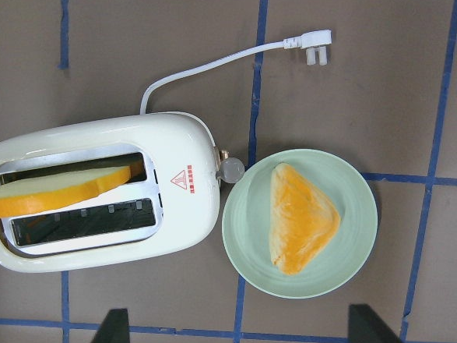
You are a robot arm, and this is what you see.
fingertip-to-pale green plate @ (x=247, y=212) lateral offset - Right 3.7 cm
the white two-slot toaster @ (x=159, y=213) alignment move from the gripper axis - Left 5.7 cm; up 1.1 cm
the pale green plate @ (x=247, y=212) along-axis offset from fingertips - 32.2 cm
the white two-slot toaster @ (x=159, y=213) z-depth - 32.7 cm
